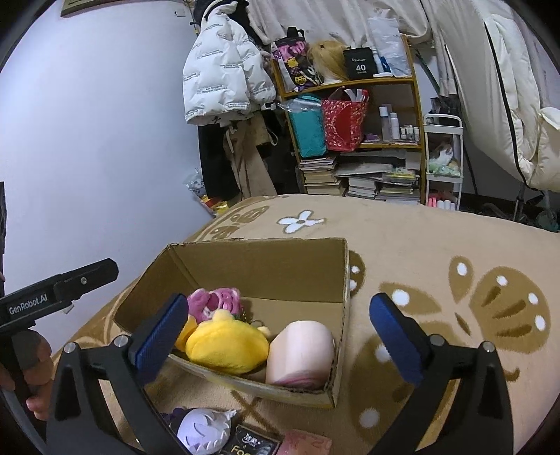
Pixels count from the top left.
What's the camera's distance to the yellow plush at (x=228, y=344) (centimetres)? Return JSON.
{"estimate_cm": 16.8}
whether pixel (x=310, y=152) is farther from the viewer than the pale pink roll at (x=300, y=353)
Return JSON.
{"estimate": true}
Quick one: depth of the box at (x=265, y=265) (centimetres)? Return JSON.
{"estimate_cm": 25.2}
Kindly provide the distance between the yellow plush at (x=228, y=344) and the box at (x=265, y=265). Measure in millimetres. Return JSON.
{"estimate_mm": 107}
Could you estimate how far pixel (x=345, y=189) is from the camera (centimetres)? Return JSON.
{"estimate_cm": 115.2}
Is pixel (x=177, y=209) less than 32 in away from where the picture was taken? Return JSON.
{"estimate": false}
